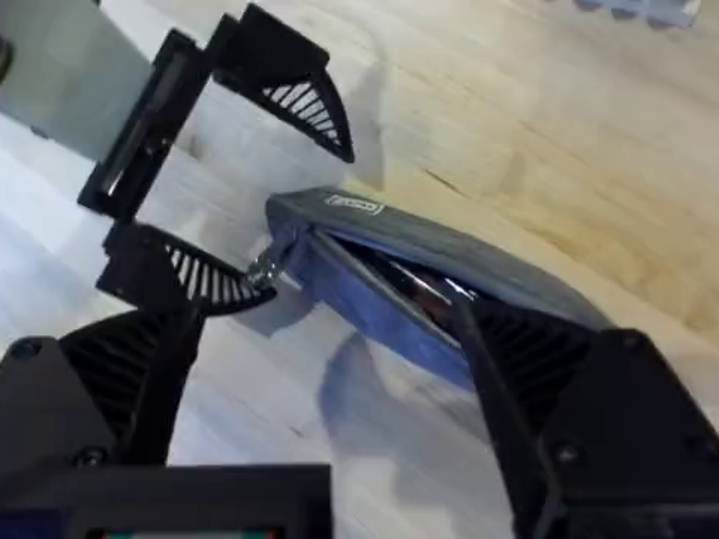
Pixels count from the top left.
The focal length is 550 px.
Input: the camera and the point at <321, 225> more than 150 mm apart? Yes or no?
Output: Yes
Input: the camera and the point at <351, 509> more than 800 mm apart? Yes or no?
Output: No
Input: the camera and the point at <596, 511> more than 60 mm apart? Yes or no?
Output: Yes
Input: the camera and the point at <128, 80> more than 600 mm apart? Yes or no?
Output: No
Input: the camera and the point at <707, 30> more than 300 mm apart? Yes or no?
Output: Yes
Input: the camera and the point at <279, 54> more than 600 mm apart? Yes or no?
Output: No
